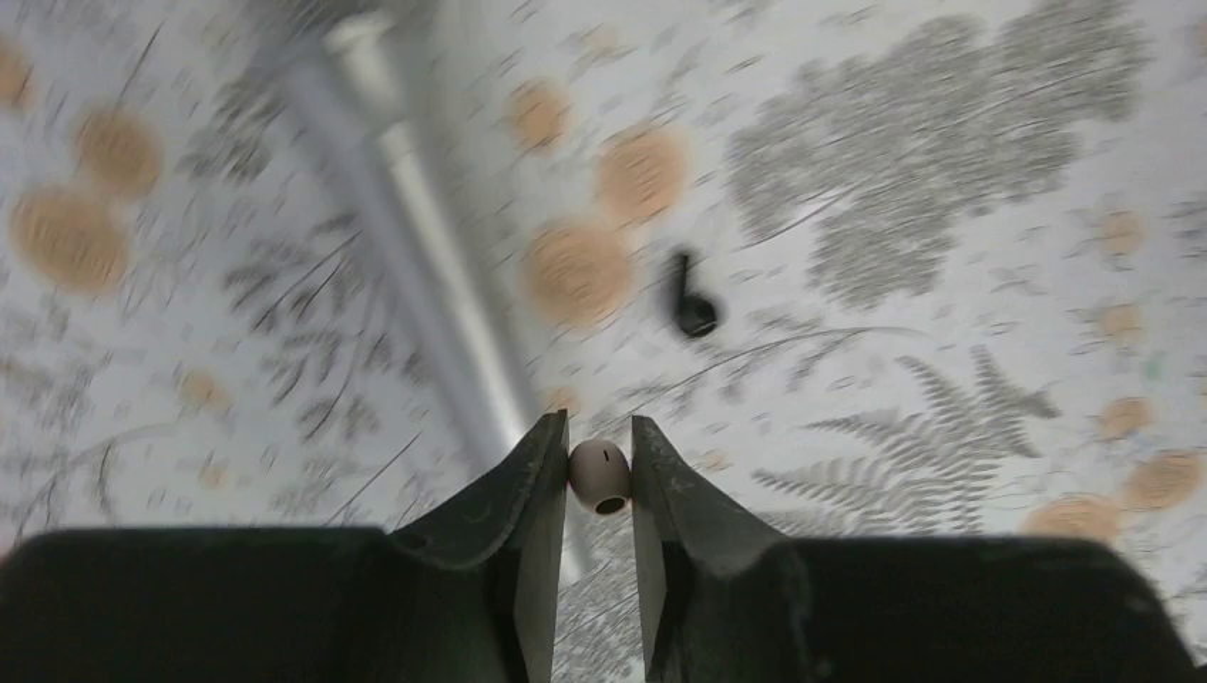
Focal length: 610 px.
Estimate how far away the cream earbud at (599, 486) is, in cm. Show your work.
Real size: about 1.7 cm
Edges: (599, 440), (599, 514)
Size in the image = 514 - 440 = 74 px
Distance = focal length * real size / size in the image = 610 * 1.7 / 74 = 14.0 cm
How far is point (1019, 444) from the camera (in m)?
0.24
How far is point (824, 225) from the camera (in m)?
0.21
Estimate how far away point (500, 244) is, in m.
0.21
